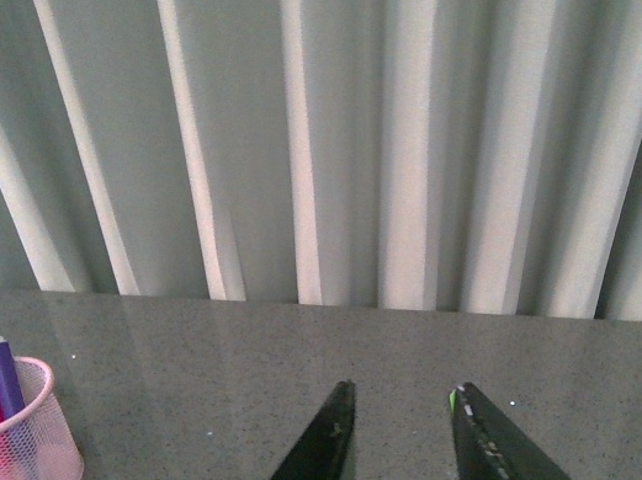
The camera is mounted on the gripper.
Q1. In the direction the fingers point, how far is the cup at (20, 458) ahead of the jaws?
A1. 15.3 centimeters

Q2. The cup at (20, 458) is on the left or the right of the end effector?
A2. Left

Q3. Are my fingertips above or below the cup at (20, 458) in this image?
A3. Above

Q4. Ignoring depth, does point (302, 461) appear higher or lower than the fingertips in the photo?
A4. Lower

